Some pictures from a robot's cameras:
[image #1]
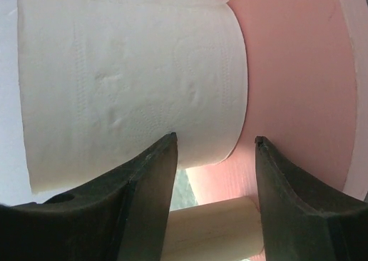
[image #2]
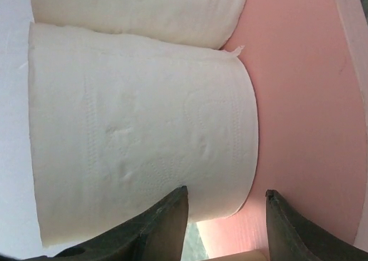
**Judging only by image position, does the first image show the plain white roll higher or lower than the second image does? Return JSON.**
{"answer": "higher"}

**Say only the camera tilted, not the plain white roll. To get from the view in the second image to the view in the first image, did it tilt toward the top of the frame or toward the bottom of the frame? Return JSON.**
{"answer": "toward the bottom of the frame"}

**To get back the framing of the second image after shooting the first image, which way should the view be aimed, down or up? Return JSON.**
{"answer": "up"}

